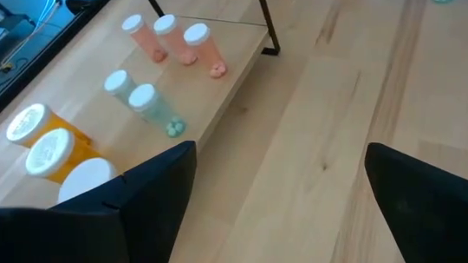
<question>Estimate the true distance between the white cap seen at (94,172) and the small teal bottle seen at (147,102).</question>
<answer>roughly 7.0 cm</answer>
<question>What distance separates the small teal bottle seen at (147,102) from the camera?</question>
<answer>It's 24.9 cm away.</answer>
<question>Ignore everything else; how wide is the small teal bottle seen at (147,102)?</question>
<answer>Just about 2.5 cm.</answer>
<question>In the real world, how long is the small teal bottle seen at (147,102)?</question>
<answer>I'd guess 6.6 cm.</answer>
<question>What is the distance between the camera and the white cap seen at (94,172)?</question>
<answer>Approximately 21.2 cm.</answer>
